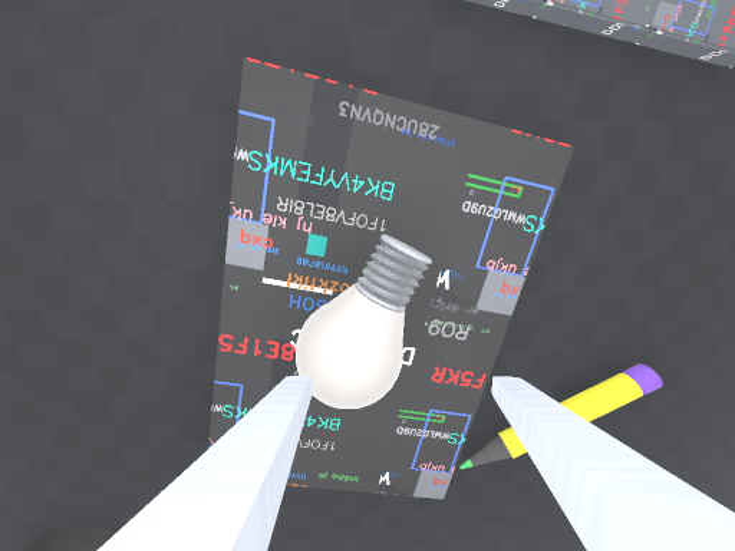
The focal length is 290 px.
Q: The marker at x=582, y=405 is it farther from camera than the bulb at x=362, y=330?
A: Yes
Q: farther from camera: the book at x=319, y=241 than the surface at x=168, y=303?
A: No
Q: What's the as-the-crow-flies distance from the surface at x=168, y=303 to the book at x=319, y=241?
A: 103 millimeters
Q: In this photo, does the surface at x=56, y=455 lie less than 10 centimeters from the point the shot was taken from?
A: No
